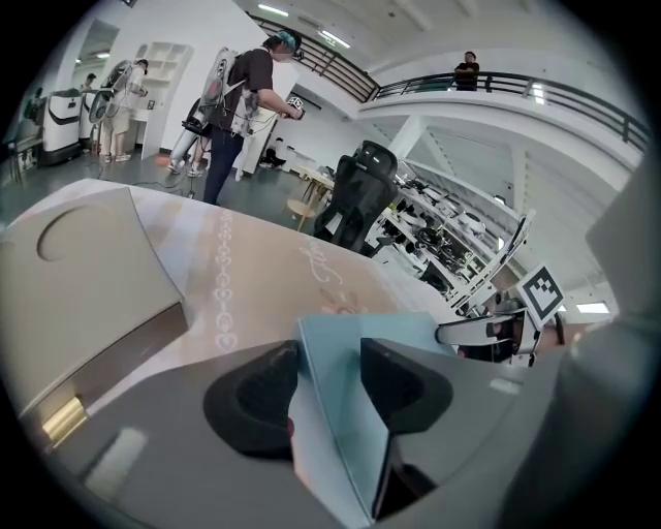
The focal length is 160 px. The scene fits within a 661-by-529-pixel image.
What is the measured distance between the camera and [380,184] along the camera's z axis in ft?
2.68

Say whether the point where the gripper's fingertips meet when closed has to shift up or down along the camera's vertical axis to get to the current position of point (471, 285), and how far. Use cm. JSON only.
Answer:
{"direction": "down", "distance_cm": 14.6}

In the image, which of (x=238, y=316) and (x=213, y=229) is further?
(x=213, y=229)

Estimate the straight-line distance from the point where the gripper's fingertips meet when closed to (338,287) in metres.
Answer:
0.15

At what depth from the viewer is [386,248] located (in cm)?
228.1

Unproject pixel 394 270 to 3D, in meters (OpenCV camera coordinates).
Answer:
(0.206, 0.022, 0.482)

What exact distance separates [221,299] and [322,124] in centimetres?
573.4

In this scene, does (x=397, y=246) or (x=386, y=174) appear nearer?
(x=386, y=174)

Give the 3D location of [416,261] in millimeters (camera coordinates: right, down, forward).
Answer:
(1605, -26, 2672)

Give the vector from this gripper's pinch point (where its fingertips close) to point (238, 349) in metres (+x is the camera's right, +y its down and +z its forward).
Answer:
(-0.088, 0.022, 0.004)

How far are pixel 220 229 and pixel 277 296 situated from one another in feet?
0.46

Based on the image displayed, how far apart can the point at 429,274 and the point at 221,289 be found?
6.285 ft

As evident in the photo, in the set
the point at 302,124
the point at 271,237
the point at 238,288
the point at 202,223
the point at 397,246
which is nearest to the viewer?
the point at 238,288

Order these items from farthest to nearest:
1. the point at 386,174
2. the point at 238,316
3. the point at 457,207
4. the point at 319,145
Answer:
the point at 319,145 → the point at 457,207 → the point at 386,174 → the point at 238,316

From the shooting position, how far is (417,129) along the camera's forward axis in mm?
1811

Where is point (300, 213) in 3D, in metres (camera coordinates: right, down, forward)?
(-0.346, -0.573, 1.716)

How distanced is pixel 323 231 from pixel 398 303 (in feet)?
3.08

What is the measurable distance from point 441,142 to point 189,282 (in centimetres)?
413.1

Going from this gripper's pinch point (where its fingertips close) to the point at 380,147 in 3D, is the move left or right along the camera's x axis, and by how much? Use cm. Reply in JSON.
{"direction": "right", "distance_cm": 28.4}

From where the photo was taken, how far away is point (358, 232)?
42.35 inches

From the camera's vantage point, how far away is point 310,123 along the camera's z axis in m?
3.76

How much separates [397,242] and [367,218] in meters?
2.06

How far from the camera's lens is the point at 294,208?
5.723 ft

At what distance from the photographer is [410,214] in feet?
6.63

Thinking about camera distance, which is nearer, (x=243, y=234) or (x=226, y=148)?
(x=243, y=234)

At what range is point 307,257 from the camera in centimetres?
27.5

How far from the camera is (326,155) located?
15.221 ft
